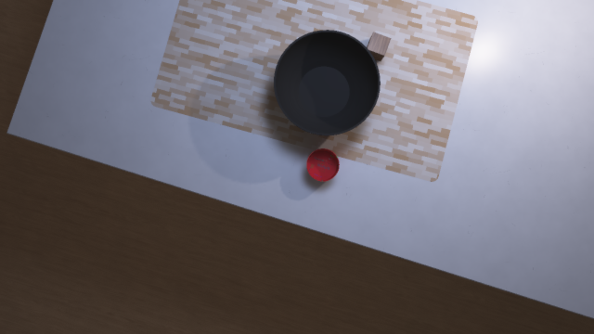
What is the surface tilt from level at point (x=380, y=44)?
0°
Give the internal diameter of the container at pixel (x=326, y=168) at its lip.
3in
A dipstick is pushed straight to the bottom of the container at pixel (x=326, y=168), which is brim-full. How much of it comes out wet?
1in
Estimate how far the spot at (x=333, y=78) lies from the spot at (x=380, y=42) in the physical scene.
5in
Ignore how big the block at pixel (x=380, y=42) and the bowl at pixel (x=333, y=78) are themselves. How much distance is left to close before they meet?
1in
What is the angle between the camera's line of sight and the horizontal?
88°
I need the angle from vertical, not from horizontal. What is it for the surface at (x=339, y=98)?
90°
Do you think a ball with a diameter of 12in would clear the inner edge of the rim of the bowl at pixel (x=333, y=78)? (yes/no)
No
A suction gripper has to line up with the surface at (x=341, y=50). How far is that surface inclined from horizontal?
56°
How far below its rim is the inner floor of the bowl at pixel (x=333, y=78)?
3in
